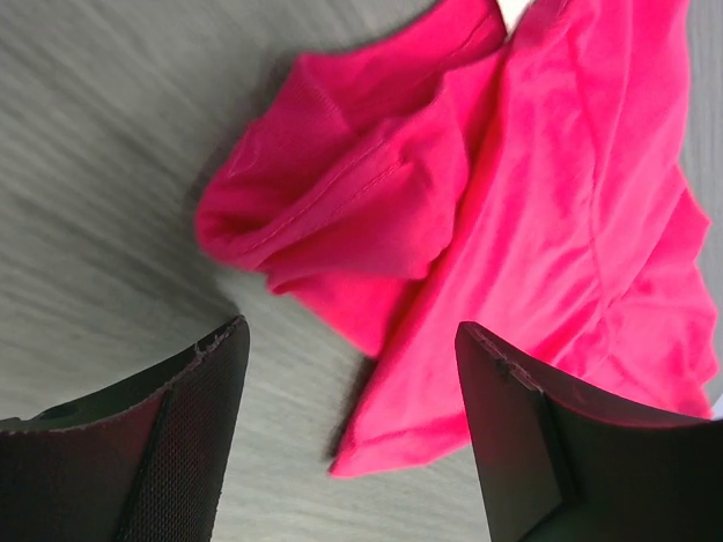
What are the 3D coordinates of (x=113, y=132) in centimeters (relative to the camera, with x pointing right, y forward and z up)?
(-6.0, 10.9, 3.3)

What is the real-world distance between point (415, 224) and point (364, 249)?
0.02 m

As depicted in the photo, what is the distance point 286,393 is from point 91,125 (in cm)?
11.2

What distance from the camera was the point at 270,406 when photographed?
17.3cm

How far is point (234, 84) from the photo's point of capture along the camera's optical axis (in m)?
0.12

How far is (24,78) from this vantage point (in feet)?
0.32

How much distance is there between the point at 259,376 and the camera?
0.539 ft

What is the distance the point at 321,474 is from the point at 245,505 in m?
0.04

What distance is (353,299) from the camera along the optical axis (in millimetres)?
168

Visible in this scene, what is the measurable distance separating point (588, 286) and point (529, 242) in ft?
0.23

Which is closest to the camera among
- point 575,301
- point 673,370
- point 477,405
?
point 477,405

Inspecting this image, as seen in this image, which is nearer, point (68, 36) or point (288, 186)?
point (68, 36)

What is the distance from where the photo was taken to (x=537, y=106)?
174 millimetres

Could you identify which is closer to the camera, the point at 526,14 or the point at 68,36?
the point at 68,36

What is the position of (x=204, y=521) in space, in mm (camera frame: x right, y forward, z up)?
(-37, 104, -58)

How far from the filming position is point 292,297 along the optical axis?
6.22 inches

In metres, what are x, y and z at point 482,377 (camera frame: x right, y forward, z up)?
(0.031, 0.116, -0.027)

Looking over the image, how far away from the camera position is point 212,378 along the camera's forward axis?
0.363ft

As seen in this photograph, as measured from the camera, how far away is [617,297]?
0.28 meters

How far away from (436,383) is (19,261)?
0.17m

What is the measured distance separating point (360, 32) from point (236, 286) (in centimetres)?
8.5

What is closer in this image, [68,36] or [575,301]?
[68,36]

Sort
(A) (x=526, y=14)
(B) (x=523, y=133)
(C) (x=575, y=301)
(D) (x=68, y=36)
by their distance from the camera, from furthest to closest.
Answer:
(C) (x=575, y=301) → (B) (x=523, y=133) → (A) (x=526, y=14) → (D) (x=68, y=36)
